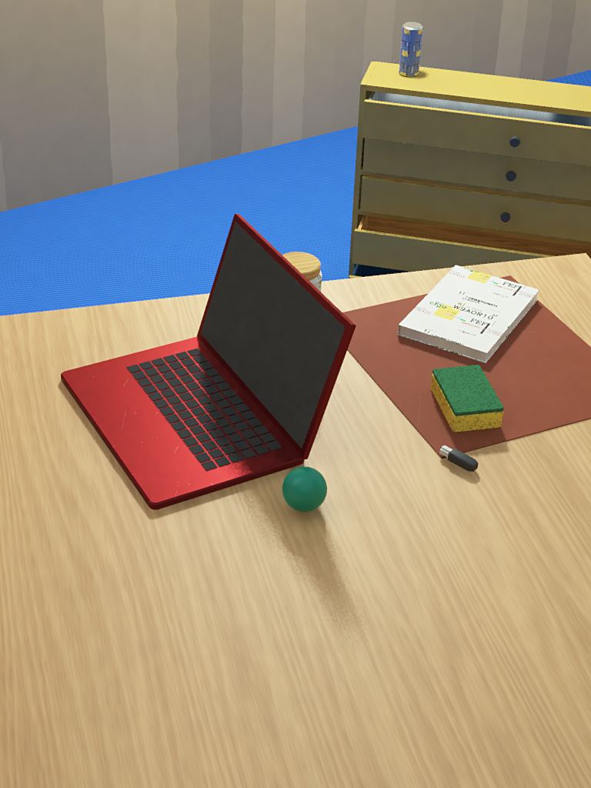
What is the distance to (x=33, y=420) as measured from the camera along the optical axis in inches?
73.70

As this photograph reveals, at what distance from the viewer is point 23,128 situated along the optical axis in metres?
4.134

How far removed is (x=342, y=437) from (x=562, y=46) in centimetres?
370.9

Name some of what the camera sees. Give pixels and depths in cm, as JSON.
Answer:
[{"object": "plug", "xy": [459, 459], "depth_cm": 180.9}, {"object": "ball", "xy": [304, 489], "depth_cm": 169.8}]

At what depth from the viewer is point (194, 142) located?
449.8cm

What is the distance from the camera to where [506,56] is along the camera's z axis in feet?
16.579

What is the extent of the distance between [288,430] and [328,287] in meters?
0.417

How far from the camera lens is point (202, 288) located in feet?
12.825

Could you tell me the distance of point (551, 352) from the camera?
204.8 cm

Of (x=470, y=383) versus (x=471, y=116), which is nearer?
(x=470, y=383)

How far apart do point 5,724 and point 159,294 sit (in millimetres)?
2516

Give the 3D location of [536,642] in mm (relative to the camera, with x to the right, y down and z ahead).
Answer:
(274, 282, 1561)

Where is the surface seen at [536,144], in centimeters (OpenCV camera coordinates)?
(61.2, -63.4, 349.2)

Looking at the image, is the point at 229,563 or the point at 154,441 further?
the point at 154,441

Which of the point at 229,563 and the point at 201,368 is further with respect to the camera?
the point at 201,368

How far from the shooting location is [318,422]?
1.783 m

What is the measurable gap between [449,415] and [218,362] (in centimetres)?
34.4

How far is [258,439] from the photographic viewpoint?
1.833 metres
